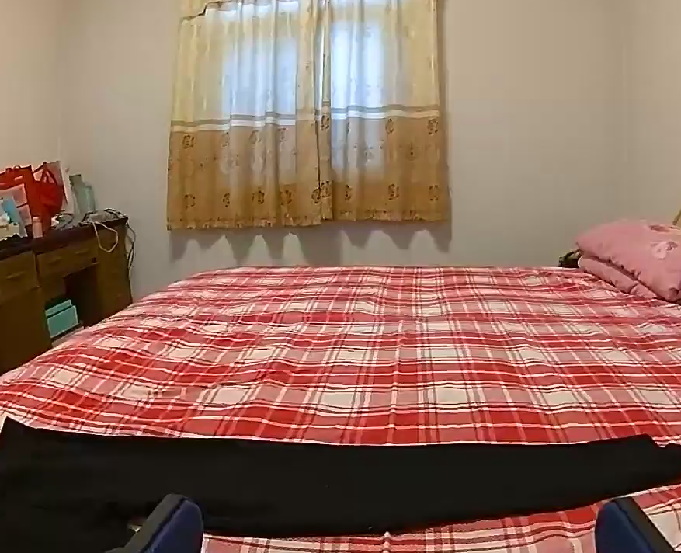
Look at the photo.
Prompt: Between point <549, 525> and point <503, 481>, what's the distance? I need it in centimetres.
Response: roughly 8.2 cm

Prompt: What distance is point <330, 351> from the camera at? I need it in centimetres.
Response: roughly 85.5 cm

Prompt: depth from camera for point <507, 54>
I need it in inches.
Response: roughly 88.8 in

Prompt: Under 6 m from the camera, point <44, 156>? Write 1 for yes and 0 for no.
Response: 1

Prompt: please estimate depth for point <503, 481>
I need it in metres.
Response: roughly 0.431 m

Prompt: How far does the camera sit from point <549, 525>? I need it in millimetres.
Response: roughly 353 mm

